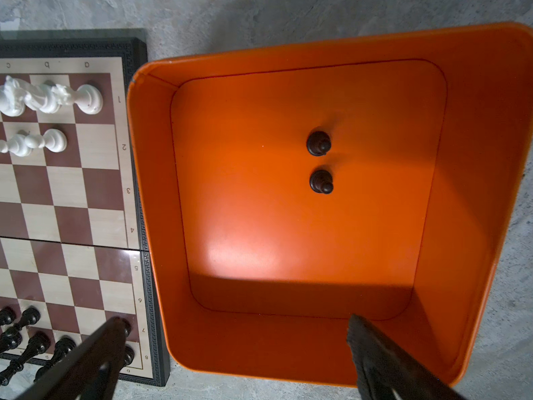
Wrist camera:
Q1. Could you tell me how far to the left or right the board seen at [22, 232] is from the fingers?
Options: 185 millimetres to the left | 185 millimetres to the right
A1. 185 millimetres to the left

Q2. What left-right shift would put the TCP in line with the orange tray seen at [274, 257]?
Options: 34 millimetres to the right | 34 millimetres to the left
A2. 34 millimetres to the right

Q3. How far forward is the orange tray seen at [274, 257], measured from the fingertips along where the gripper points?
Options: 170 millimetres | 86 millimetres | 337 millimetres | 43 millimetres
A3. 86 millimetres

Q4. how far in front of the tool tip is the board seen at [22, 232], along the approach
Options: 221 millimetres | 52 millimetres | 107 millimetres
A4. 107 millimetres

